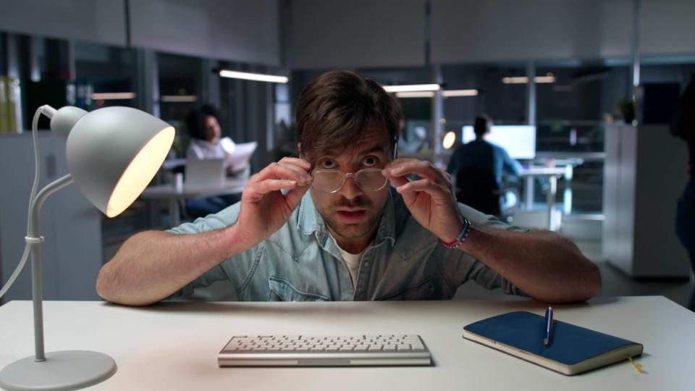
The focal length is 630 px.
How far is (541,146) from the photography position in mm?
8039

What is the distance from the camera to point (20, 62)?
207 inches

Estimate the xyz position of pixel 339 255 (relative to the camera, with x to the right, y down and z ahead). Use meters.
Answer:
(-0.02, 0.17, 1.72)

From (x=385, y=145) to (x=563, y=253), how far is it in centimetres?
55

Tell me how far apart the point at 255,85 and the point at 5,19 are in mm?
3958

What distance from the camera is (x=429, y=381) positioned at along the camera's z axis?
112cm

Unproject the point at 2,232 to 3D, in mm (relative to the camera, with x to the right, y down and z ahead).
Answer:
(-1900, 205, 3449)

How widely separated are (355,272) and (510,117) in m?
6.83

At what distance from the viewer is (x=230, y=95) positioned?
786 cm

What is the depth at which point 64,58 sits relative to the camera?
5.48 m

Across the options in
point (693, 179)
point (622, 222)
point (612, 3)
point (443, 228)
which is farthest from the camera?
point (612, 3)

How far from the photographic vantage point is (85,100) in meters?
4.19

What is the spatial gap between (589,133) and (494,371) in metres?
7.47

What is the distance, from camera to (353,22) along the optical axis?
7969mm

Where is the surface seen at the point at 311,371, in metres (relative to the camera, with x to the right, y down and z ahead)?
(-0.07, 0.33, 1.17)

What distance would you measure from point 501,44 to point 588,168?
2248 millimetres

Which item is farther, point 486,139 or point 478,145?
point 486,139

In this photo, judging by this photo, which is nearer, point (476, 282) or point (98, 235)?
point (476, 282)

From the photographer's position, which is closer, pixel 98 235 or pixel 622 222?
pixel 98 235

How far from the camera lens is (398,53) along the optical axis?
7.88 m

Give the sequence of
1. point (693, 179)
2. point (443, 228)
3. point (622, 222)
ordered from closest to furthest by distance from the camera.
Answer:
point (443, 228) → point (693, 179) → point (622, 222)

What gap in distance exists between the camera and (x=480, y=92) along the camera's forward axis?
7746 millimetres

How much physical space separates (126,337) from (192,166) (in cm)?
431
